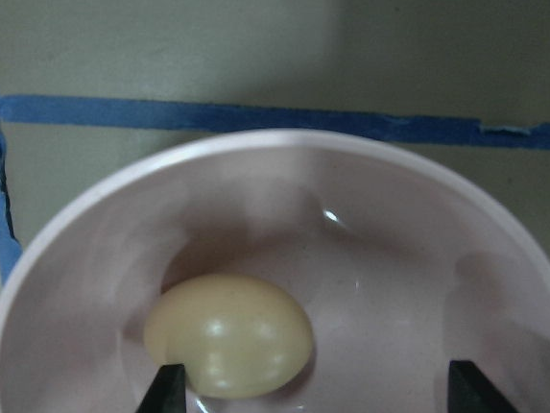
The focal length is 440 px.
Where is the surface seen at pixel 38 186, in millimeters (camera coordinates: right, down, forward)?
(-84, -7, 159)

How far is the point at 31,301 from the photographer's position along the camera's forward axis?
0.359ft

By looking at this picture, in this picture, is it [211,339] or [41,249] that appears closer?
[41,249]

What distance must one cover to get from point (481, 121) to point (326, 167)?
6.2 centimetres

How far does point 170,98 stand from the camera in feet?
0.49

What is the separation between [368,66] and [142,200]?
84 millimetres

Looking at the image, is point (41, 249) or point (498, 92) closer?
point (41, 249)

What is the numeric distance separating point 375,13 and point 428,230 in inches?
2.79

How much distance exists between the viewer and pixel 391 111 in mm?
152

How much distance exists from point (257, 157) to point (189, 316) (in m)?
0.06

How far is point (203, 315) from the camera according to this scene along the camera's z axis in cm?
14.0

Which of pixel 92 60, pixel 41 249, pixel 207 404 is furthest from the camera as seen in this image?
pixel 207 404

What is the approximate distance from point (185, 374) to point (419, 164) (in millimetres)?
98

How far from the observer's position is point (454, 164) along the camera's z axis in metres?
0.16

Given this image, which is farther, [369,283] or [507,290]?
[369,283]

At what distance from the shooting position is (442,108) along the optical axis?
152mm

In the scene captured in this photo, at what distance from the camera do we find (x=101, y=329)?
0.473 feet

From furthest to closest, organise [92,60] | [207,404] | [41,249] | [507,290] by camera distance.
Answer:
[207,404]
[92,60]
[507,290]
[41,249]

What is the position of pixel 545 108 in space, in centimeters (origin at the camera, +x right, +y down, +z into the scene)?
(9.4, -3.4, 15.3)

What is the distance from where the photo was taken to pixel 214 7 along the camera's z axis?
0.14 m

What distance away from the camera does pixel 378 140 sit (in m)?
0.15

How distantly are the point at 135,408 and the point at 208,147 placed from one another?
0.11m

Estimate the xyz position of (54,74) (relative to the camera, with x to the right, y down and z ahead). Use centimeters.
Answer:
(-7.2, -4.3, 14.6)
